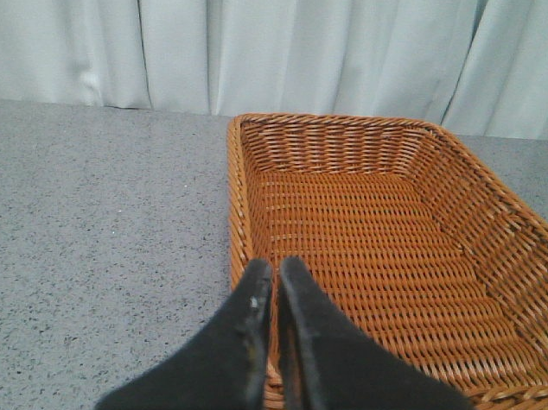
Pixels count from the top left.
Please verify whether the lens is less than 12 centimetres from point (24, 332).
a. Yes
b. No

b.

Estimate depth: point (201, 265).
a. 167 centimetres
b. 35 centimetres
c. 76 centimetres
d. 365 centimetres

b.

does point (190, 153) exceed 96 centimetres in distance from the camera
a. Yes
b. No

b.

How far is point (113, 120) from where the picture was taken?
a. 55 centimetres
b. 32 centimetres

a.

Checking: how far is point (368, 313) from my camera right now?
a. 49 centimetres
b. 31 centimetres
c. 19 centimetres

b.

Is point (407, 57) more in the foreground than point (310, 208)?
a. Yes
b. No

b.

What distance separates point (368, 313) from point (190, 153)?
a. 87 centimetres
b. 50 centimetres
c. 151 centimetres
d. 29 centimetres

d.

